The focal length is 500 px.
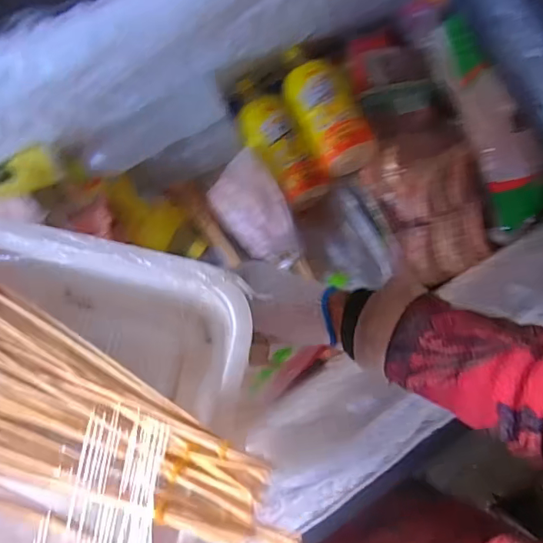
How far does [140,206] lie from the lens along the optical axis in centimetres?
72.3

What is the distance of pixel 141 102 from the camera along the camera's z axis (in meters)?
0.68

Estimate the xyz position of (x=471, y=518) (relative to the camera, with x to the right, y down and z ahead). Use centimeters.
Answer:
(18.8, 23.1, 46.4)

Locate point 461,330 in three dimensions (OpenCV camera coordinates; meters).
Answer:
(0.138, 0.043, 0.360)

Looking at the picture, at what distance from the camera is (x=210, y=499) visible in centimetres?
28.2

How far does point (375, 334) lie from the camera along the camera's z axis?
38.8 cm

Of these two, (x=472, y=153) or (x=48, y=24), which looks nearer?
(x=48, y=24)

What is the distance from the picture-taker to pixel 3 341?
1.043 feet

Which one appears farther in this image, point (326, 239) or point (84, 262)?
point (326, 239)

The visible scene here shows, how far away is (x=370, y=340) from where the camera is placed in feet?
1.28

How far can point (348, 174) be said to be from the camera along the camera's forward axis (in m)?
0.80

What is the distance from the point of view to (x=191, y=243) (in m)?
0.75

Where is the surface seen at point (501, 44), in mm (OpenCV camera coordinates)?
(271, -268, 586)

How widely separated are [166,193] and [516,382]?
0.55m

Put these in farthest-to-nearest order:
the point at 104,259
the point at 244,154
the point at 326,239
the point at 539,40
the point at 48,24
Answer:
the point at 326,239 > the point at 244,154 > the point at 539,40 > the point at 48,24 > the point at 104,259

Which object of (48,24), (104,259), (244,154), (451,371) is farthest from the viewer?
(244,154)

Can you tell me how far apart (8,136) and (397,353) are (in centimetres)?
48.7

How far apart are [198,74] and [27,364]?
0.52 meters

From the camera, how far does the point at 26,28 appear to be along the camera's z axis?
0.48 metres

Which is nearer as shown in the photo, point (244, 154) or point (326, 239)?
point (244, 154)

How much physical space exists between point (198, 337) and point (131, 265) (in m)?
0.10

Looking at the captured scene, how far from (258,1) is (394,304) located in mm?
422

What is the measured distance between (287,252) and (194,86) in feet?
0.90
